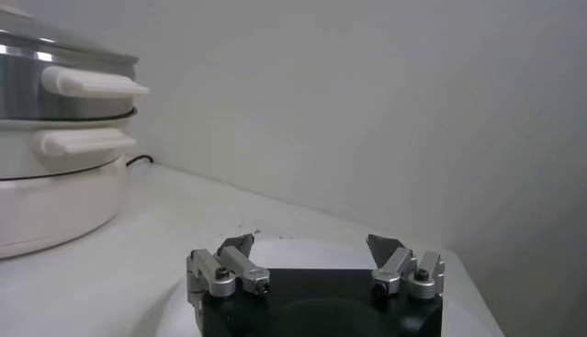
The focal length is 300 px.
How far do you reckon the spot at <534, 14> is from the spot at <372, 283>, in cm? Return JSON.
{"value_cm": 52.7}
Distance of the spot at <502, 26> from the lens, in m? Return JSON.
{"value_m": 0.461}
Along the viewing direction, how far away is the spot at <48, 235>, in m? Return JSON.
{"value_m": 0.321}
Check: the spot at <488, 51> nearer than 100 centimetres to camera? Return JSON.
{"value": true}
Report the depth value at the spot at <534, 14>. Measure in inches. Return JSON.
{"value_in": 17.6}
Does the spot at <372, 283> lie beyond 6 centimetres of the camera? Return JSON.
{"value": true}
